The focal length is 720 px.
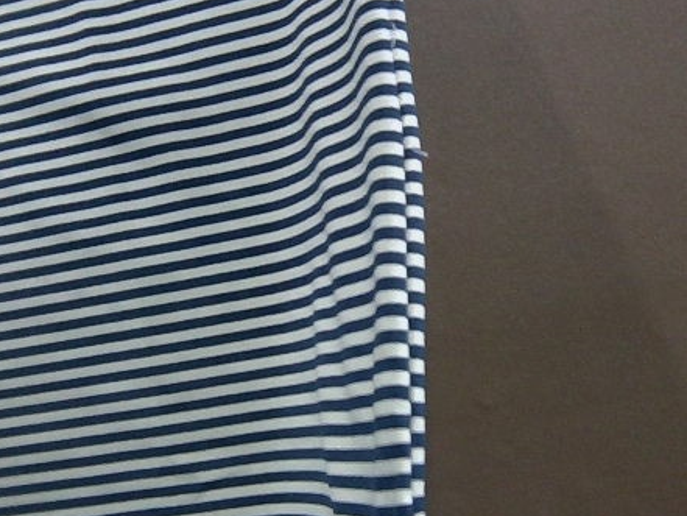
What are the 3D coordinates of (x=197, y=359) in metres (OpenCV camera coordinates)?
(-0.044, 0.030, 0.215)

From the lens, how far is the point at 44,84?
229 mm

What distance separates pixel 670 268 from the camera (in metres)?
0.207

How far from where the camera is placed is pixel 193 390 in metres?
0.214

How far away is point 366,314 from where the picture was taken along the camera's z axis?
0.186 m

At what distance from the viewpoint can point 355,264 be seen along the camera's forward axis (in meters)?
0.191

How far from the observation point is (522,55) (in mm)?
218

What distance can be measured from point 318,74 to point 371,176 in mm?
41

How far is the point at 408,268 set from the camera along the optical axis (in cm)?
17.9

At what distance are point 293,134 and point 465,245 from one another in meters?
0.061

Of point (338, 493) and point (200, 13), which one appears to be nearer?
point (338, 493)

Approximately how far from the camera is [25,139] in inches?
8.99

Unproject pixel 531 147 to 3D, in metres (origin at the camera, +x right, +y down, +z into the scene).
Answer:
(0.056, -0.033, 0.215)

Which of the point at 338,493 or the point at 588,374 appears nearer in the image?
the point at 338,493

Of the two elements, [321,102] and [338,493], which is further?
[321,102]

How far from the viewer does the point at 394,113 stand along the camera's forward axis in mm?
187

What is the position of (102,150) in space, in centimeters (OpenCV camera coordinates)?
(-7.5, -3.3, 22.4)

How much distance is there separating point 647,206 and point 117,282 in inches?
6.27

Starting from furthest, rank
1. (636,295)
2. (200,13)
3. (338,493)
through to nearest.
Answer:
(200,13) > (636,295) > (338,493)

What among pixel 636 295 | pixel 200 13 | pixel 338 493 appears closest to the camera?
pixel 338 493

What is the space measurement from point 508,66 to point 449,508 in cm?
13.3

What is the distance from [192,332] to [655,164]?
0.475 feet

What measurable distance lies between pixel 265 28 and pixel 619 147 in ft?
0.368
